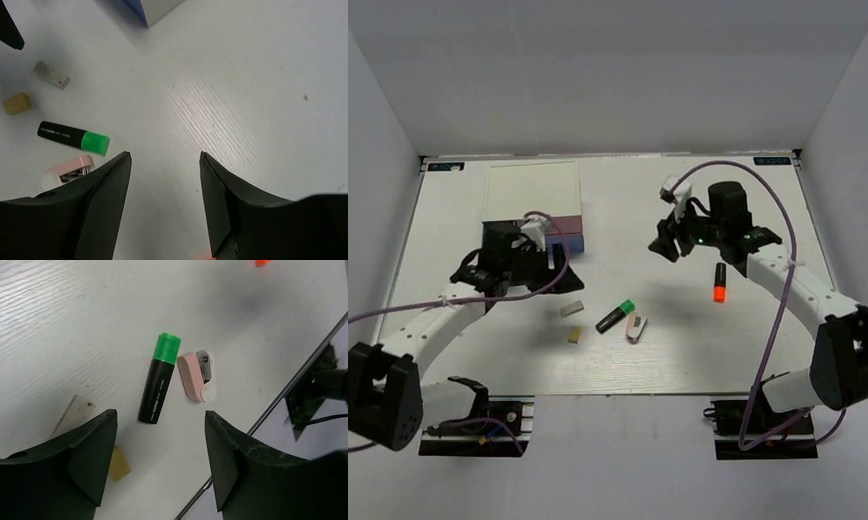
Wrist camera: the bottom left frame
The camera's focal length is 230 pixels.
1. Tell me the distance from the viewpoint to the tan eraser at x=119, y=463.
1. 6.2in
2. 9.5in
2. 9.5in
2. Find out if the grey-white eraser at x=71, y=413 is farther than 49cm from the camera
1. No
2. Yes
1. No
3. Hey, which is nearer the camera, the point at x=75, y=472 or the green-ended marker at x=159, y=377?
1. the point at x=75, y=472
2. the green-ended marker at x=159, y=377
1. the point at x=75, y=472
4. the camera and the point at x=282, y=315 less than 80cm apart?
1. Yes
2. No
1. Yes
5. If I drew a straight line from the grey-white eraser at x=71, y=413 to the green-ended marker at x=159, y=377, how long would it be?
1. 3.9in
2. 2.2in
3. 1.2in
1. 3.9in
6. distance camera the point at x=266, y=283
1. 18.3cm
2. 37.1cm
2. 37.1cm
